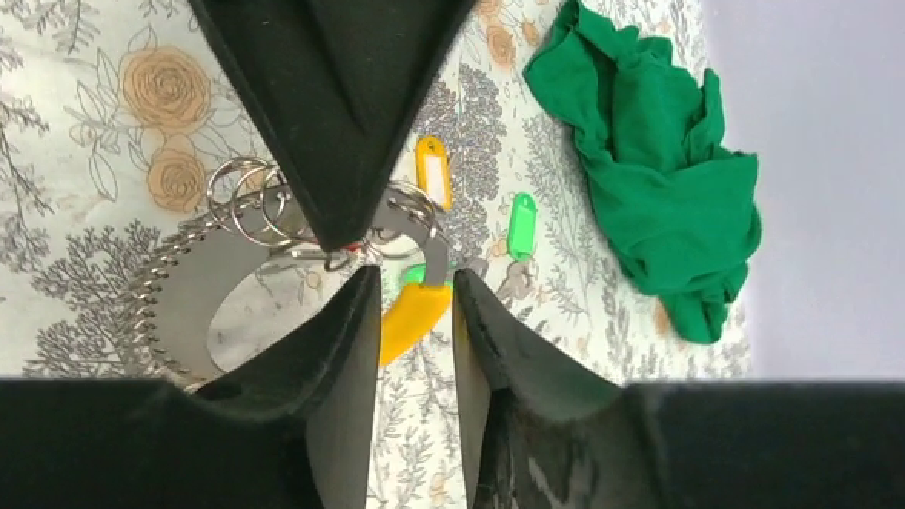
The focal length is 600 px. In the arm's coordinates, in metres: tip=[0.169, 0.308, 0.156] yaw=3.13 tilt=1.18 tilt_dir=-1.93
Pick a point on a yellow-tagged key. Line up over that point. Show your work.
Yellow-tagged key: pixel (432, 154)
Going straight down, the gripper lands at: (197, 297)
Offset right in the image ~ 0.134 m
Offset up in the image ~ 0.087 m
Image right, in the arm's axes = (cos(yaw), sin(yaw)) = (cos(3.13), sin(3.13)) = (-1.000, 0.012)
Image up, in the arm's axes = (-sin(yaw), cos(yaw)) = (-0.012, -1.000)
Move = offset right * image right + offset up * image up = 0.134 * (-1.000, 0.012) + 0.087 * (-0.012, -1.000) = (-0.135, -0.085) m
New position = tip + move = (0.169, 0.308) + (-0.135, -0.085) = (0.034, 0.223) m
Distance to move = sqrt((-0.135)**2 + (-0.085)**2) = 0.160 m
Lined up before moving (within 0.02 m)? 0.160 >= 0.02, so no
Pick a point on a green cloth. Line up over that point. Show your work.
Green cloth: pixel (670, 192)
Going straight down, the gripper lands at: (197, 297)
Offset right in the image ~ 0.320 m
Offset up in the image ~ 0.081 m
Image right, in the arm's axes = (cos(yaw), sin(yaw)) = (cos(3.13), sin(3.13)) = (-1.000, 0.012)
Image up, in the arm's axes = (-sin(yaw), cos(yaw)) = (-0.012, -1.000)
Move = offset right * image right + offset up * image up = 0.320 * (-1.000, 0.012) + 0.081 * (-0.012, -1.000) = (-0.321, -0.077) m
New position = tip + move = (0.169, 0.308) + (-0.321, -0.077) = (-0.152, 0.231) m
Distance to move = sqrt((-0.321)**2 + (-0.077)**2) = 0.330 m
Lined up before moving (within 0.02 m)? 0.330 >= 0.02, so no
